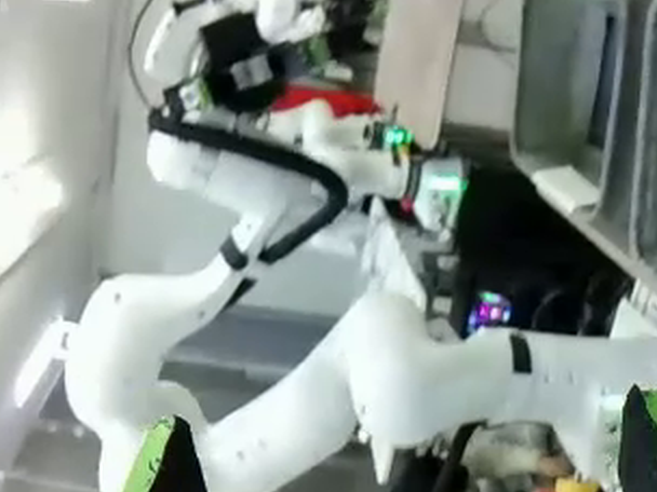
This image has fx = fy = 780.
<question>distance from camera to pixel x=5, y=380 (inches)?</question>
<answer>158.2 inches</answer>
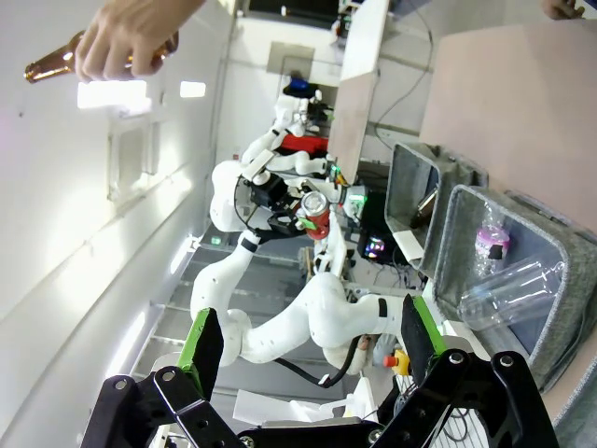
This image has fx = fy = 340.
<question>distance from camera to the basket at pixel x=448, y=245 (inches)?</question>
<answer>21.3 inches</answer>
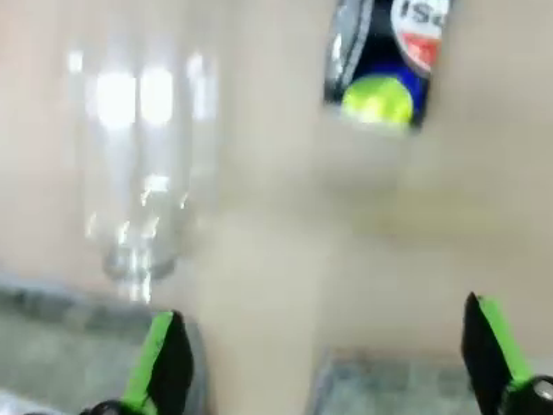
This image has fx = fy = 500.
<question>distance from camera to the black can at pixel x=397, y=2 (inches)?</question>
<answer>7.8 inches</answer>
